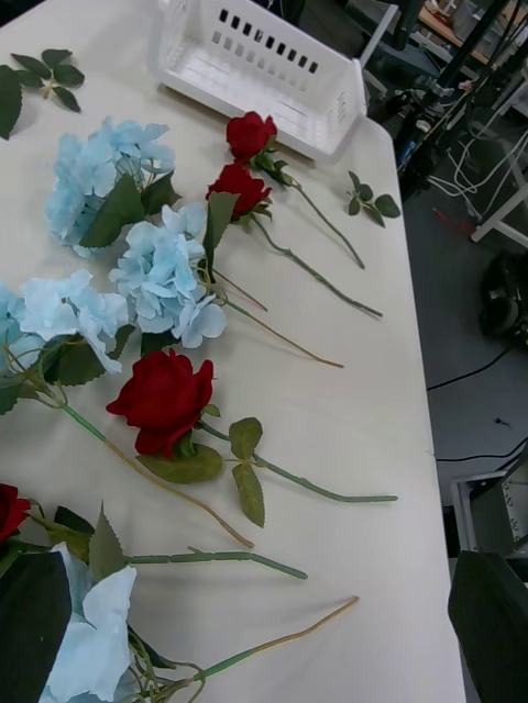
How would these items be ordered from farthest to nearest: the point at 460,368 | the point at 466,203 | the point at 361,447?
the point at 466,203 > the point at 460,368 > the point at 361,447

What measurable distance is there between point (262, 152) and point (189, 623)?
0.639 metres

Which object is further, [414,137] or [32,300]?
[414,137]

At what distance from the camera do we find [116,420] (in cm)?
38.8

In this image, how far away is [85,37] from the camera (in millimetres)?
707

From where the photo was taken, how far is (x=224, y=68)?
0.854 m

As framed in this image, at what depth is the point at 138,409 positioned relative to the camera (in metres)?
0.350

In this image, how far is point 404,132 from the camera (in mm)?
1164

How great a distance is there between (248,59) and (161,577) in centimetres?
94.6

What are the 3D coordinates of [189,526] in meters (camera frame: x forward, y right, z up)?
(0.365, -0.061, -0.149)

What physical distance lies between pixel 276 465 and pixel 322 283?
294 mm

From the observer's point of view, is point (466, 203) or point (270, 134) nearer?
point (270, 134)

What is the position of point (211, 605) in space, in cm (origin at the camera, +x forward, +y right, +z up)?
(34.0, -4.0, -20.3)

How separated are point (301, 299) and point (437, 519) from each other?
0.314 meters

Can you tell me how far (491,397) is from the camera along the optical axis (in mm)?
1943

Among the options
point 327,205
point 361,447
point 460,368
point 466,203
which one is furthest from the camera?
point 466,203

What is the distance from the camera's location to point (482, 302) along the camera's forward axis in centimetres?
235.3

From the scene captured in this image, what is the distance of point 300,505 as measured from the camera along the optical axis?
42.0 cm

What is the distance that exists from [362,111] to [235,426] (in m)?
0.637

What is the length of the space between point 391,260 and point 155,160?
0.418 metres

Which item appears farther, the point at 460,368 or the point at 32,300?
the point at 460,368

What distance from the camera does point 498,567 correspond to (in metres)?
0.092

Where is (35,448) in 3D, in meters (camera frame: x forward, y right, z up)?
(0.347, -0.183, -0.079)
